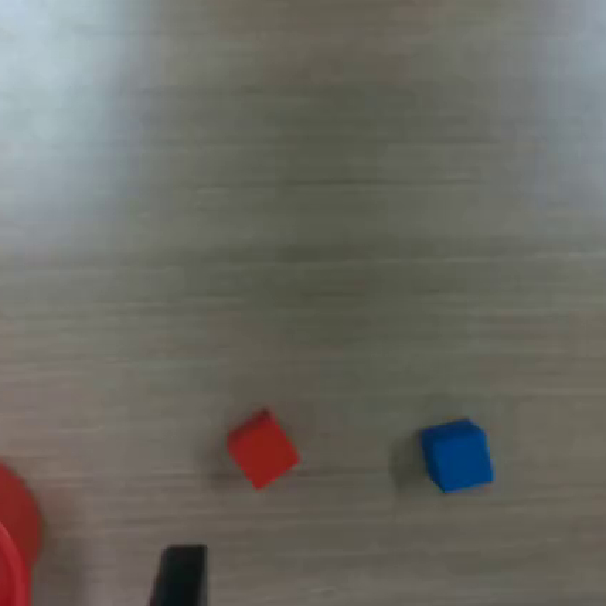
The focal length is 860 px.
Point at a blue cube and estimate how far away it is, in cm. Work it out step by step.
Location: (455, 446)
Edge pixels: (449, 424), (465, 487)
Apparent size = √((465 − 449)² + (487 − 424)²) = 65 px
Real size ≈ 3.1 cm
Distance from the camera = focal length × real size / apparent size = 860 × 3.1 / 65 = 41.0 cm
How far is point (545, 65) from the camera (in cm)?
43.3
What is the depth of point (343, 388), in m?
0.433
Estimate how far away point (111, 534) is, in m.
0.427
